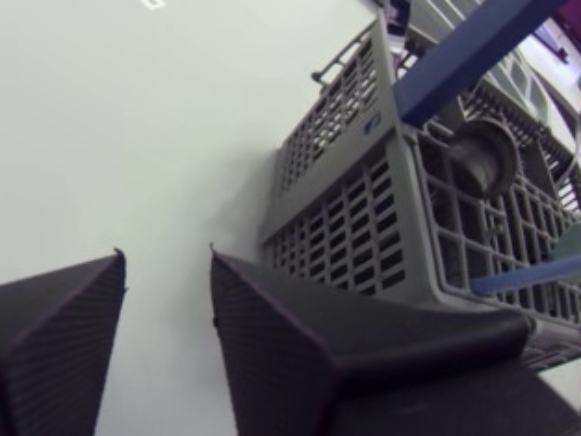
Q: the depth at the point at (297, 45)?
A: Roughly 351 mm
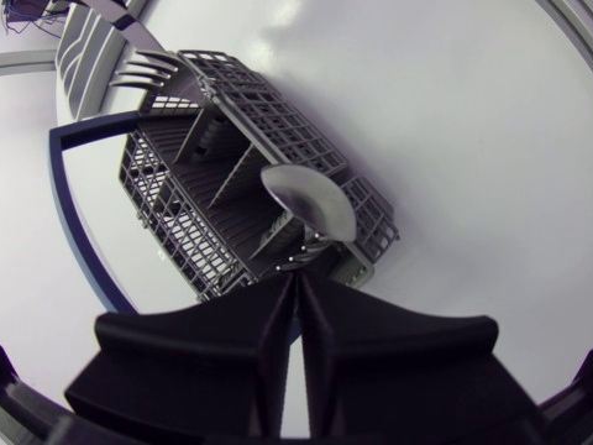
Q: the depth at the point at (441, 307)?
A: Roughly 260 mm
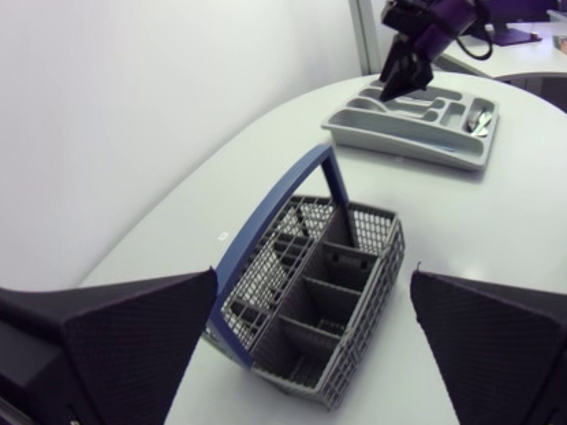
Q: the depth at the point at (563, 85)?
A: Roughly 1317 mm
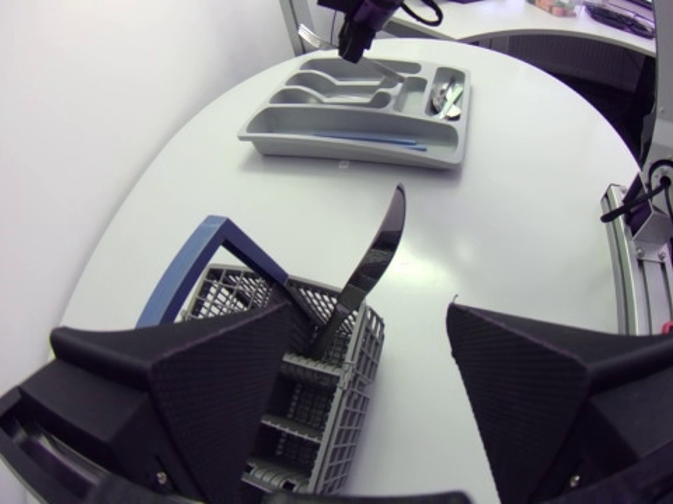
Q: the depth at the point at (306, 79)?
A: Roughly 581 mm
